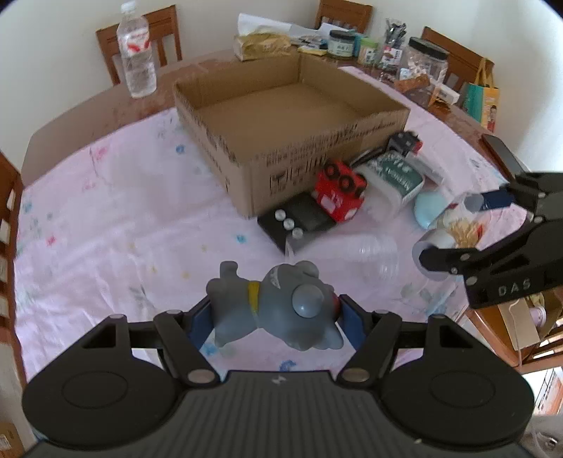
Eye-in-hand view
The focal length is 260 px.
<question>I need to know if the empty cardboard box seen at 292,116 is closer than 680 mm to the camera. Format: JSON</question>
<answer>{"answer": true}</answer>
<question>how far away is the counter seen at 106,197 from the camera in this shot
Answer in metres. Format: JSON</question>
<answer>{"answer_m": 0.275}</answer>
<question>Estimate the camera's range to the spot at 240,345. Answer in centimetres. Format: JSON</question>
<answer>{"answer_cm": 19.9}</answer>
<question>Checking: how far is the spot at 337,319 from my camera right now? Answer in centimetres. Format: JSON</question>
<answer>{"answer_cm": 12.9}</answer>
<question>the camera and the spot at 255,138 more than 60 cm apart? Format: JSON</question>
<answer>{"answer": false}</answer>
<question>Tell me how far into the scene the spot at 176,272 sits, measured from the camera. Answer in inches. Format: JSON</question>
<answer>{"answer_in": 9.0}</answer>
